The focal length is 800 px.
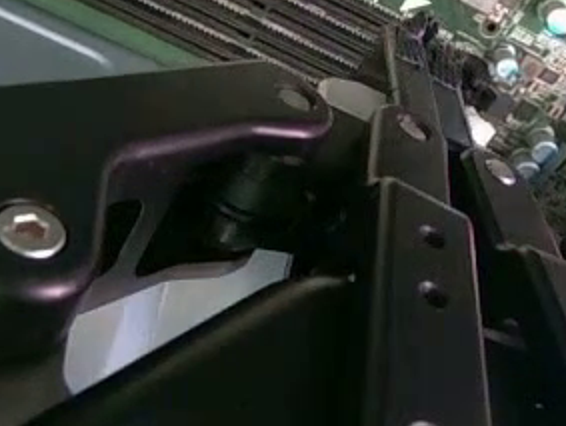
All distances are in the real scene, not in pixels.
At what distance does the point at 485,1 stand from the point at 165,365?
0.16 meters

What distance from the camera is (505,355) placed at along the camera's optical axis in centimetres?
9.3

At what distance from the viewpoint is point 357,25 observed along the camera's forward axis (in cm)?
22.0

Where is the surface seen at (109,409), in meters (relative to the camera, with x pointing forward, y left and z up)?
(0.069, 0.014, -0.016)

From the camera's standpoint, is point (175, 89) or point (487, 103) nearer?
point (175, 89)

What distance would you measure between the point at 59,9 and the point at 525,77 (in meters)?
0.14

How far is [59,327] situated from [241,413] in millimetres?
18

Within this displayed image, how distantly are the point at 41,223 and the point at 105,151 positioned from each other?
0.01 m

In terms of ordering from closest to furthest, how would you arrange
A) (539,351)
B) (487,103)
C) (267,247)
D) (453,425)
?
(453,425) → (539,351) → (267,247) → (487,103)

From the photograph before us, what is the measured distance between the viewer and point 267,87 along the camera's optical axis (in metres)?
0.11

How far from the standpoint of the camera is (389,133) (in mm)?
116

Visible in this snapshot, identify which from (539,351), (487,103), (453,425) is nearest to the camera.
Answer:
(453,425)

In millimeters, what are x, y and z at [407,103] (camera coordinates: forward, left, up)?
(131, -21, 18)

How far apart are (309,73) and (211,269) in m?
0.13

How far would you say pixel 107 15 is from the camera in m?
0.22

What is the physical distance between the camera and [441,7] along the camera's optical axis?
8.53 inches

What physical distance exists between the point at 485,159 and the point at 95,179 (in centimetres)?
6.9

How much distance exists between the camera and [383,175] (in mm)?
107

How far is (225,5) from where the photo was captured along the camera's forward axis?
22.0cm

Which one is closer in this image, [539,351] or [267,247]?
[539,351]

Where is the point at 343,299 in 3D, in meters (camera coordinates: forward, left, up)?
(0.092, -0.007, -0.010)

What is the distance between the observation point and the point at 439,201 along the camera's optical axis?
10.9 centimetres
